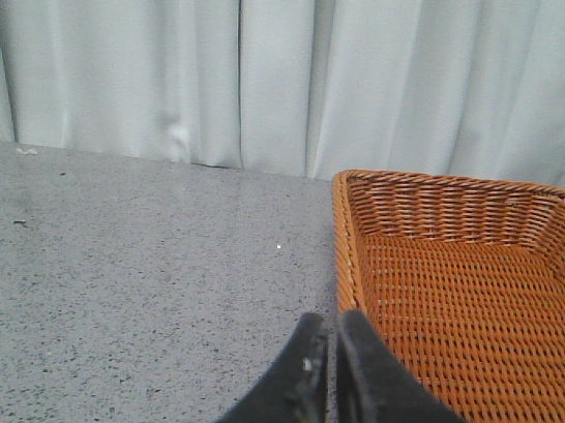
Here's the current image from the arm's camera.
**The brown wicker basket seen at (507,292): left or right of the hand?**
right

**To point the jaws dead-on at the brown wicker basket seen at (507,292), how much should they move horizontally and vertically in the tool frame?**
right by 15.0 cm and down by 12.7 cm

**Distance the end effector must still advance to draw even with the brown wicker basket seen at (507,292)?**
28.0 cm

